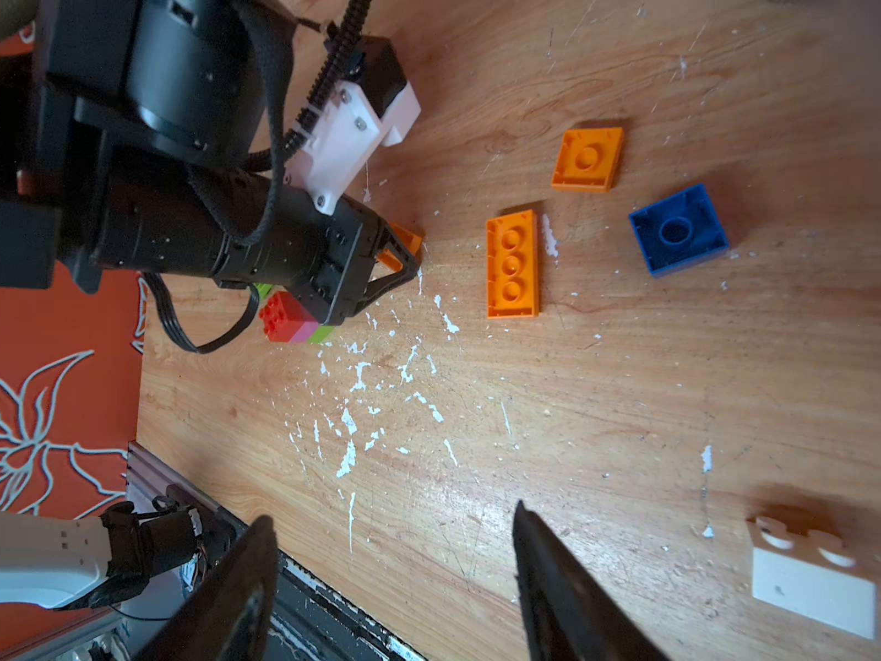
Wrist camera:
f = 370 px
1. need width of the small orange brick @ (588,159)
I'd estimate 0.034 meters.
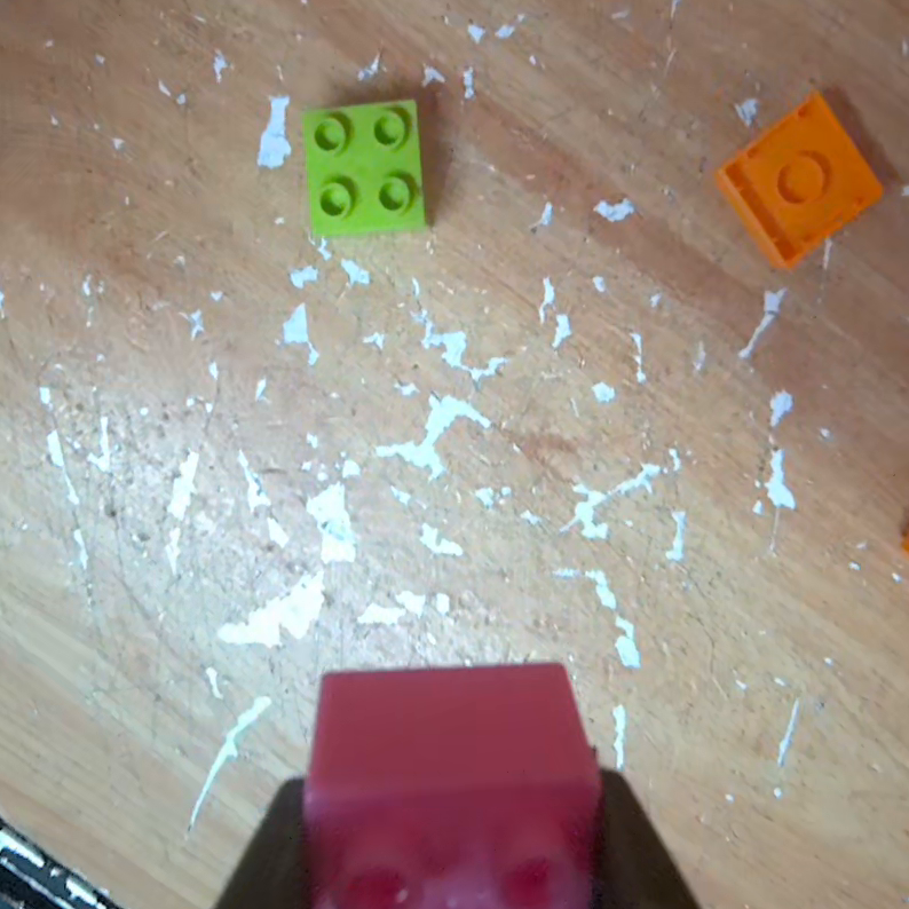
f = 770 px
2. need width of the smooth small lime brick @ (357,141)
I'd estimate 0.031 meters.
